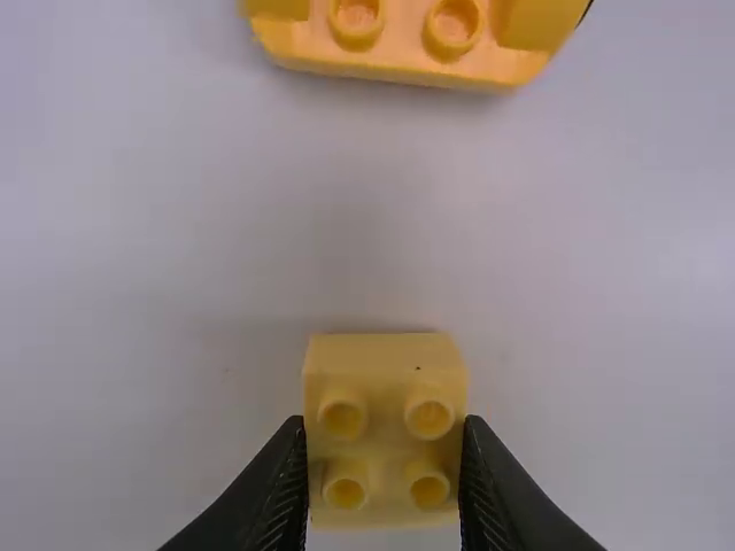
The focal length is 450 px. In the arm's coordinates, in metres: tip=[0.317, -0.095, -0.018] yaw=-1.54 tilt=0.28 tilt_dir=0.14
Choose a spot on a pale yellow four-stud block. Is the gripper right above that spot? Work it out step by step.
Pale yellow four-stud block: pixel (384, 379)
Spot straight below the gripper: (379, 442)
Error right in the picture ≈ 0.002 m
Error up in the picture ≈ 0.018 m
Picture right, in the arm's axes = (cos(yaw), sin(yaw)) = (cos(-1.54), sin(-1.54)) = (0.031, -1.000)
Picture up, in the arm's axes = (-sin(yaw), cos(yaw)) = (1.000, 0.031)
Move = error right × picture right + error up × picture up = 0.002 × (0.031, -1.000) + 0.018 × (1.000, 0.031) = (0.018, -0.001) m
Target = tip + move = (0.317, -0.095) + (0.018, -0.001) = (0.335, -0.096) m
Length of the move = √(0.018² + (-0.001)²) = 0.018 m
Lined up (within 0.02 m)? 0.018 < 0.02, so yes
